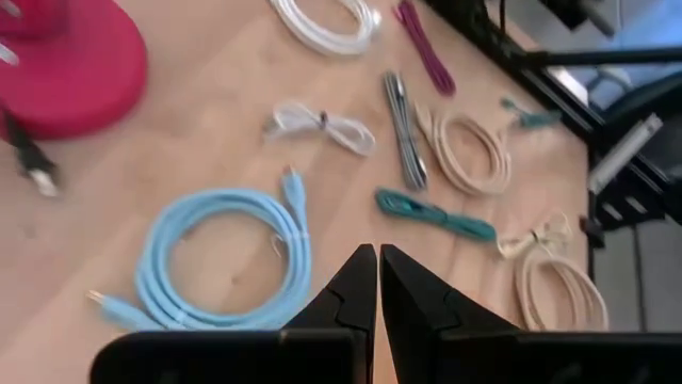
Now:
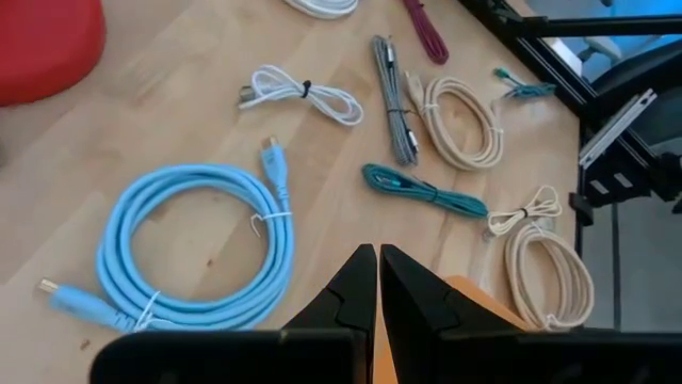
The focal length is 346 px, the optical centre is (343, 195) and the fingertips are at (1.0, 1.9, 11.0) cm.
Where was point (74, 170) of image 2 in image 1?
[119, 194]
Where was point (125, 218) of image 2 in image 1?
[161, 237]
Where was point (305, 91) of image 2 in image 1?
[322, 123]
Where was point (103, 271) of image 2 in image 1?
[142, 285]
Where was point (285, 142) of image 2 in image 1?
[303, 169]
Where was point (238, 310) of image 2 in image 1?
[259, 324]
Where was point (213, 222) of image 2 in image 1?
[238, 242]
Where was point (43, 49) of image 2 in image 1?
[99, 90]
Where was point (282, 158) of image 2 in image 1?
[301, 184]
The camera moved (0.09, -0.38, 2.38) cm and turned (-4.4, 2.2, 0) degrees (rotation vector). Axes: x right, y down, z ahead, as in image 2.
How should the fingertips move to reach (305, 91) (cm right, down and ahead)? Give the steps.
Match in image 1: (322, 123)
Lens distortion: small
Without the rotation = (322, 123) rotated by (4.4, -2.2, 0) degrees = (308, 94)
Disparity in x = 308 - 305 = 3 px, too small to triangulate
Estimated depth ~ 32.5 cm
Right of the camera = (x - centre x) * depth / focal length = (305 - 343) * 32.5 / 346 = -3.6 cm
Down from the camera = (y - centre y) * depth / focal length = (91 - 195) * 32.5 / 346 = -9.8 cm
From the fingertips = (right, down, depth) - fingertips = (-3.6, -9.8, 32.5) - (1.0, 1.9, 11.0) = (-4.6, -11.7, 21.5) cm
Between the fingers? no
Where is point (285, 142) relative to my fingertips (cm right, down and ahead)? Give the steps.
Match in image 1: (303, 169)
Lens distortion: small
Without the rotation = (303, 169) rotated by (4.4, -2.2, 0) degrees = (289, 142)
Disparity in x = 289 - 285 = 4 px, too small to triangulate
Estimated depth ~ 32.0 cm
Right of the camera = (x - centre x) * depth / focal length = (285 - 343) * 32.0 / 346 = -5.4 cm
Down from the camera = (y - centre y) * depth / focal length = (142 - 195) * 32.0 / 346 = -4.9 cm
From the fingertips = (right, down, depth) - fingertips = (-5.4, -4.9, 32.0) - (1.0, 1.9, 11.0) = (-6.4, -6.8, 21.0) cm
Between the fingers? no
